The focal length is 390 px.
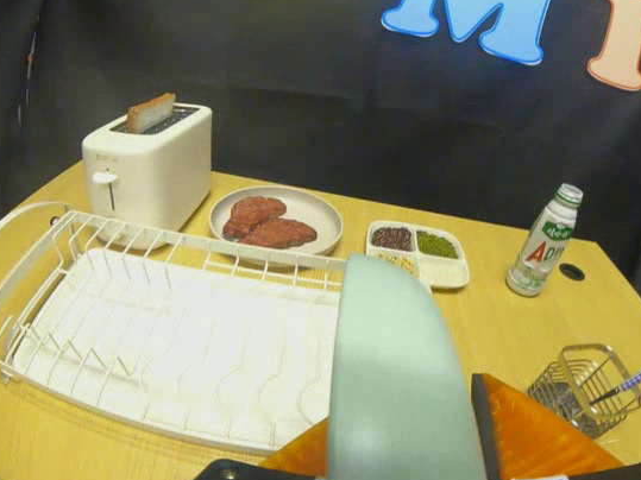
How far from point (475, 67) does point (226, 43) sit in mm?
496

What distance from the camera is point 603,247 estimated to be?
33.84 inches

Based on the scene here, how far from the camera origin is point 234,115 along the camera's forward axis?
0.729 m

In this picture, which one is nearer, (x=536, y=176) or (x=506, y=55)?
(x=506, y=55)

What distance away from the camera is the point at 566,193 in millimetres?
429

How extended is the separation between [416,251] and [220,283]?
0.288m

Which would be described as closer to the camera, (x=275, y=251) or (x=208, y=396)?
(x=208, y=396)

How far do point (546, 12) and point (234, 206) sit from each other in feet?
2.456

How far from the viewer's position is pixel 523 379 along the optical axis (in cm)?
37.3

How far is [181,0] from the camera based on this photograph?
59.0 centimetres

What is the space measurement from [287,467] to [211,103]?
0.760 meters

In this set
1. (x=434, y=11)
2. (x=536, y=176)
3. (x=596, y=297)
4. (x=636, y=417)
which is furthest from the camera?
(x=536, y=176)

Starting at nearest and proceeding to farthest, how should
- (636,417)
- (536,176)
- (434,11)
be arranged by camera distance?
(636,417), (434,11), (536,176)

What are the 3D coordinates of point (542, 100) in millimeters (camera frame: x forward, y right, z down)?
(681, 453, -350)

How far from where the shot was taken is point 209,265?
0.506m

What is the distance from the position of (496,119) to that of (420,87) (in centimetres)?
18.3

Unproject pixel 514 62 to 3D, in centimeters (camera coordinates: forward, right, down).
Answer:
(64.6, 36.8, -42.4)

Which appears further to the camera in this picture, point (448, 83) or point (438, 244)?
point (448, 83)

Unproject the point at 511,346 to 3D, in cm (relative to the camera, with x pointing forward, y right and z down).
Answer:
(42.1, 22.6, 15.5)

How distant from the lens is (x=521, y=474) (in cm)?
6.4

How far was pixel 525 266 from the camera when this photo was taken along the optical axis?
489 millimetres

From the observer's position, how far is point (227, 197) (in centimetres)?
61.1

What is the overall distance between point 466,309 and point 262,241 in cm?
29.2
